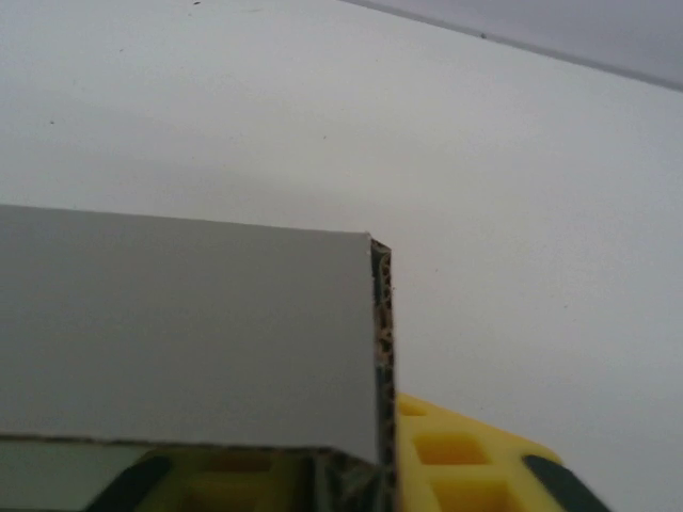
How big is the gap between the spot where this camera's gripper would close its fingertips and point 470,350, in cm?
13.1

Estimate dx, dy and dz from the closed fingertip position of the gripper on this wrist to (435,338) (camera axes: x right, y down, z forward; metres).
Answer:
(0.045, 0.006, 0.115)

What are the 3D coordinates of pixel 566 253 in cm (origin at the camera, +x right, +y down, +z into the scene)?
(13.0, -0.1, 24.2)

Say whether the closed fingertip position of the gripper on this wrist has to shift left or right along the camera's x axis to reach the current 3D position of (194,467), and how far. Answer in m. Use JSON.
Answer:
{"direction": "left", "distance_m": 0.023}

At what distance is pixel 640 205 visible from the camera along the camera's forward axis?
0.27 meters

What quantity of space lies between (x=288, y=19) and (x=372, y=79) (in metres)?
0.08

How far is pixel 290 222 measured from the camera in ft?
0.76

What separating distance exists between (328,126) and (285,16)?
0.373 ft

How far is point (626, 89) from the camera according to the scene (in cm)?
31.6

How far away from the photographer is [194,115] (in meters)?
0.26

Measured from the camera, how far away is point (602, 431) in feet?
0.64

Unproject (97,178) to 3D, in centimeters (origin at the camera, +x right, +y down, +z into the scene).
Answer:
(-13.8, -4.3, 23.2)

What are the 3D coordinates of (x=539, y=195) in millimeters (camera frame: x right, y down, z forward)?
(123, -38, 261)

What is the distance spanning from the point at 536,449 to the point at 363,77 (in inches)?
11.02

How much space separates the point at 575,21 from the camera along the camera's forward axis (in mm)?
307

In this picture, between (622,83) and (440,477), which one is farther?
(622,83)

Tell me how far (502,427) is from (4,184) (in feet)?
0.94

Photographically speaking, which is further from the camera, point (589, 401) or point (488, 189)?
point (488, 189)

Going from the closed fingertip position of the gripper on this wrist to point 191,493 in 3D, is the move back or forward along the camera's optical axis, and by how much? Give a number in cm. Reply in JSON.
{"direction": "back", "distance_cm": 3.6}

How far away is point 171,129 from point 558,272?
245mm

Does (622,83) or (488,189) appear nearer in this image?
(488,189)

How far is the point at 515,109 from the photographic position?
0.972 feet

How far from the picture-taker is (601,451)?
0.627 ft

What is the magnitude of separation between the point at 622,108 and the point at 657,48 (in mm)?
50

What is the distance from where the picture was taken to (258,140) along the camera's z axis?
0.26 meters

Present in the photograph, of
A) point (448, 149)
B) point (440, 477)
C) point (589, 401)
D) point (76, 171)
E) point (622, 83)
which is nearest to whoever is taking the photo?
point (440, 477)

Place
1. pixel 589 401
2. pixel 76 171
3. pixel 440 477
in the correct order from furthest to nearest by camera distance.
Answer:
pixel 76 171 → pixel 589 401 → pixel 440 477
